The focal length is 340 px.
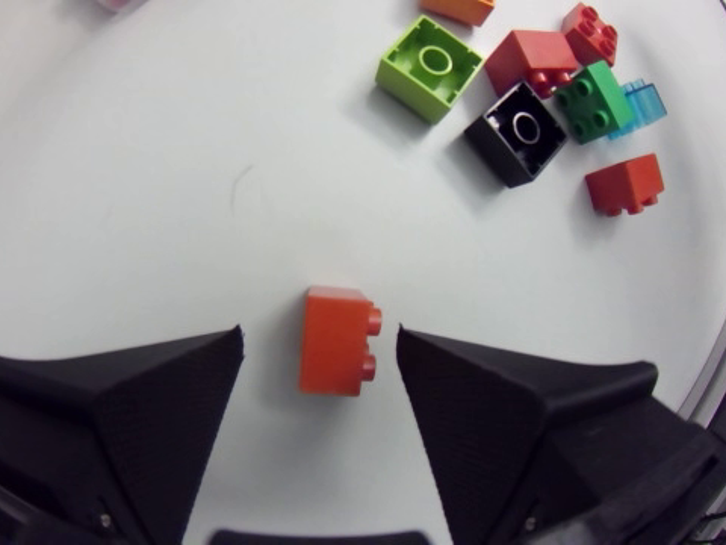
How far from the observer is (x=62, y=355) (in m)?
0.119

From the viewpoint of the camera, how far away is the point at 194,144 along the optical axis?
0.399 feet

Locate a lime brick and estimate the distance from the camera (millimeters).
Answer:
[433,61], 117 millimeters

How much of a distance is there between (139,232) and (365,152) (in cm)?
10.0

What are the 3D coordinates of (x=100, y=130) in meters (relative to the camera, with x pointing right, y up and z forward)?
(-0.120, 0.065, 0.115)

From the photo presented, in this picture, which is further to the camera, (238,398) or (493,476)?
(238,398)

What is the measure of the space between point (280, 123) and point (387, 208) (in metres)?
0.055

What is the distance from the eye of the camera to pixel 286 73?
0.124m

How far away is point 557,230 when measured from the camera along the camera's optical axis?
0.144 m

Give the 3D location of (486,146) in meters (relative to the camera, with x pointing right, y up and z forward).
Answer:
(0.052, 0.050, 0.127)

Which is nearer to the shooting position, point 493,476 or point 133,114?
point 493,476

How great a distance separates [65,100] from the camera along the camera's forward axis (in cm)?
10.9

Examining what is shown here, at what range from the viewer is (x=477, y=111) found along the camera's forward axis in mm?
135

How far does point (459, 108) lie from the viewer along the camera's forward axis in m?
0.134

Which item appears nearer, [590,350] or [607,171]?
[607,171]

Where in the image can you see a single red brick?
[342,324]

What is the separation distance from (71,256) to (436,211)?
0.546ft

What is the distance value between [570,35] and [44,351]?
1.076 feet

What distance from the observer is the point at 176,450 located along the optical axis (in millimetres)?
65
